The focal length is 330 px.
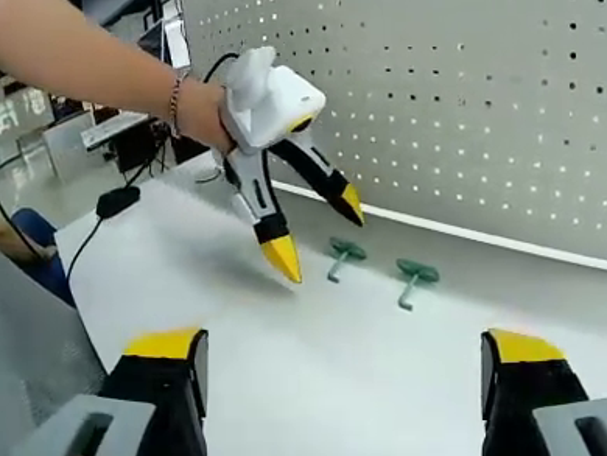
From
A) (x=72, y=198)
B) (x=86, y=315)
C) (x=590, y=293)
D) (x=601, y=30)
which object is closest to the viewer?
(x=601, y=30)

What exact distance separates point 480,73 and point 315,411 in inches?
12.05

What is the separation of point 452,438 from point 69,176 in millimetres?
4647

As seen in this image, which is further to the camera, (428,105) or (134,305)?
(134,305)

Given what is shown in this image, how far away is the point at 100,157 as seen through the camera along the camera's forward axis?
3.71m

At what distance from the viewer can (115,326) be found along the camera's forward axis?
0.31m

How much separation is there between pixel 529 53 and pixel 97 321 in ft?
1.67

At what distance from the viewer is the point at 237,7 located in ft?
1.25

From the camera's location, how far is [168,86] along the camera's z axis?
0.28 meters

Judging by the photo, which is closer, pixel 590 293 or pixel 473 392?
pixel 473 392

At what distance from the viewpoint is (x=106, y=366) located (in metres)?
0.26

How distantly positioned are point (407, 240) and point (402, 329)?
0.13 metres

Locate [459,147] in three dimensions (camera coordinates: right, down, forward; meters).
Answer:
(0.152, -0.076, 0.289)

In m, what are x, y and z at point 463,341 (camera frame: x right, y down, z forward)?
(0.124, 0.096, 0.233)

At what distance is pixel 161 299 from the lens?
34.0cm

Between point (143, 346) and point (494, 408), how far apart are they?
10.9 cm

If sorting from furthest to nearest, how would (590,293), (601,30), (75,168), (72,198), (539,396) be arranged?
(75,168) > (72,198) > (590,293) > (601,30) > (539,396)

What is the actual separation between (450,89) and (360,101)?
0.350ft

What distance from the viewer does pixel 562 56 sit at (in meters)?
0.17

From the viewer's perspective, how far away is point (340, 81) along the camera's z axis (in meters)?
0.34

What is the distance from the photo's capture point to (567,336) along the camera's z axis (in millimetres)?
197

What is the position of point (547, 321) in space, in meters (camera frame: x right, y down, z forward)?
(0.203, 0.089, 0.218)
